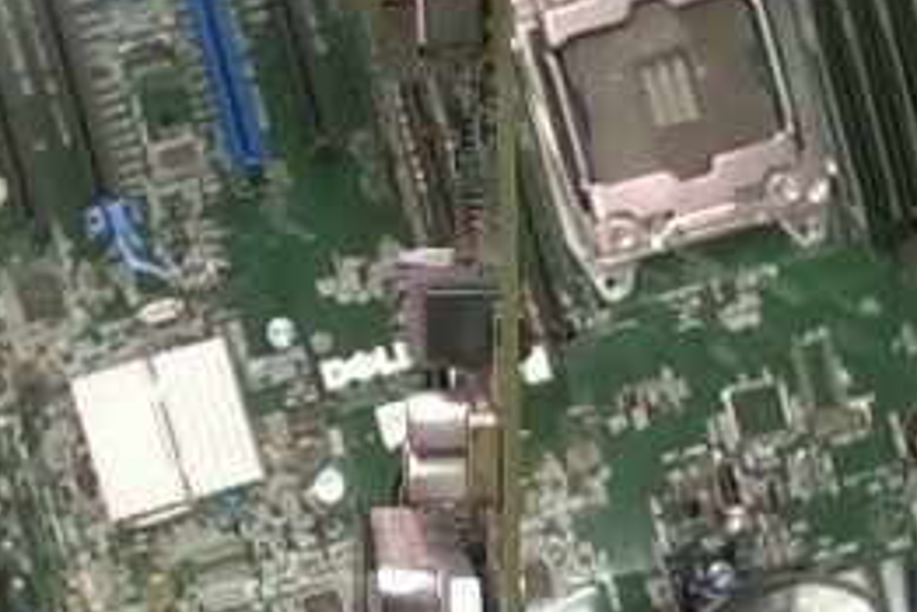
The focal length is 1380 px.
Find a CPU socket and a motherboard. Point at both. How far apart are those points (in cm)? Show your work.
CPU socket: pixel (670, 92), depth ≈ 37.8 cm
Motherboard: pixel (148, 190), depth ≈ 38.1 cm
Gap across the image ≈ 14.6 cm
Depth gap = 38.1 - 37.8 = 0.3 cm
Straight-line distance = √(gap across the image² + depth gap²) = √(14.6² + 0.3²) = 14.6 cm
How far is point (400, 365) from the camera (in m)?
0.38
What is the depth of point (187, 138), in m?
0.38
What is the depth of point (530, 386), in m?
0.39
